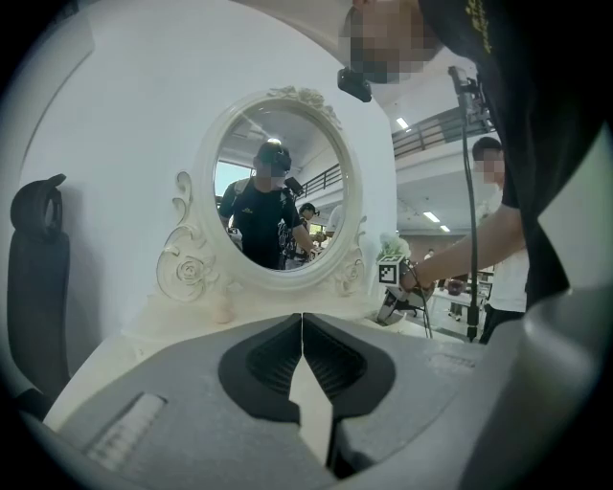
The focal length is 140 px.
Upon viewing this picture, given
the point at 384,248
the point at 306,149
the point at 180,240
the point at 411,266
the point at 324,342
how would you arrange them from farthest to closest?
the point at 384,248
the point at 306,149
the point at 411,266
the point at 180,240
the point at 324,342

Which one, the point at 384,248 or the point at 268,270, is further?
the point at 384,248

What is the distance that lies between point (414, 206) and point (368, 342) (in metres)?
4.884

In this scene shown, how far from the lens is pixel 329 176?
483 millimetres

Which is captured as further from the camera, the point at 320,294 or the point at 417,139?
the point at 417,139

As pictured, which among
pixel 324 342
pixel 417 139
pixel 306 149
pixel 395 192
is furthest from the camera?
pixel 417 139

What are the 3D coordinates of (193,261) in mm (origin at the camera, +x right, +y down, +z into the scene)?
(-254, 38, 277)

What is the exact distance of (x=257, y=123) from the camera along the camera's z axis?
33.6 cm

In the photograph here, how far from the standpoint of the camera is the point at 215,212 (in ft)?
0.987

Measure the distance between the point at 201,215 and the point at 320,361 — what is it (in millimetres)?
348

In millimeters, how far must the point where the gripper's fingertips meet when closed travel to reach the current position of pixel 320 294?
366

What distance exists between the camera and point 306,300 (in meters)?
0.434

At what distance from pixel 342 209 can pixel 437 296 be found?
316.7 centimetres

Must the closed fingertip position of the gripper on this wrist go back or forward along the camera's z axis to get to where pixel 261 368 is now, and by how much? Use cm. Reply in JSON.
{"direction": "back", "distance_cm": 4.9}

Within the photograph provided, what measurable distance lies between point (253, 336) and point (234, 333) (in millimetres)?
12

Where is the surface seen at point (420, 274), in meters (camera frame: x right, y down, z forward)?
(0.314, 0.081, 0.337)

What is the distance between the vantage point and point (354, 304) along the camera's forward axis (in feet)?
1.623

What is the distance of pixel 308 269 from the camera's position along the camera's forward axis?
1.450ft

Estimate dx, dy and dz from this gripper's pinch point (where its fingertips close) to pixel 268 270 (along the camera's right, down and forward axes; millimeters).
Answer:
(-111, 16, 271)

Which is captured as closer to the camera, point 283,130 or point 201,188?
point 201,188

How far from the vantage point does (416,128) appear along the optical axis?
2328 millimetres

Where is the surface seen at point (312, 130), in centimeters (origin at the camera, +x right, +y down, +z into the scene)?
(2.1, -39.6, 42.3)

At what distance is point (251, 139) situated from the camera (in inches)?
13.56

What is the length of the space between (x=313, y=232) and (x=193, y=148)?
0.411m

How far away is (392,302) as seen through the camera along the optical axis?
0.376 metres

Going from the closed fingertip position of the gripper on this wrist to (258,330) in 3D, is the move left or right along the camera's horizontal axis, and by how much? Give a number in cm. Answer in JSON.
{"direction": "left", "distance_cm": 3.7}

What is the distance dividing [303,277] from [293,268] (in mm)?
40
